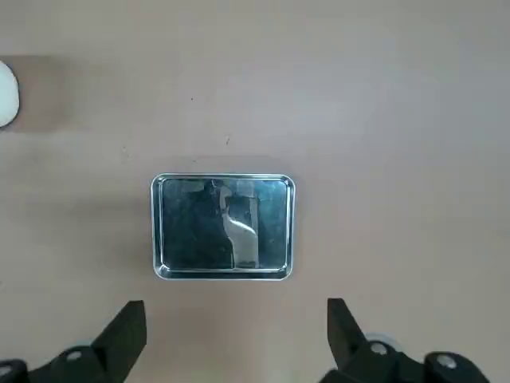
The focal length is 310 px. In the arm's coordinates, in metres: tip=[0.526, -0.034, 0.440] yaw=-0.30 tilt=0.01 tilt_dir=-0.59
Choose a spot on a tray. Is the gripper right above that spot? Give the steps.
Tray: pixel (223, 225)
Where the gripper would land: (249, 194)
Offset right in the image ≈ -0.051 m
Offset up in the image ≈ -0.059 m
Image right, in the arm's axes = (cos(yaw), sin(yaw)) = (cos(-0.30), sin(-0.30)) = (0.955, -0.296)
Image up, in the arm's axes = (-sin(yaw), cos(yaw)) = (0.296, 0.955)
Move = offset right · image right + offset up · image up = -0.051 · (0.955, -0.296) + (-0.059) · (0.296, 0.955) = (-0.066, -0.041) m
Target = tip + move = (0.526, -0.034) + (-0.066, -0.041) = (0.460, -0.075) m
Length of the move = √((-0.066)² + (-0.041)²) = 0.078 m
Lined up (within 0.02 m)? 0.078 ≥ 0.02, so no
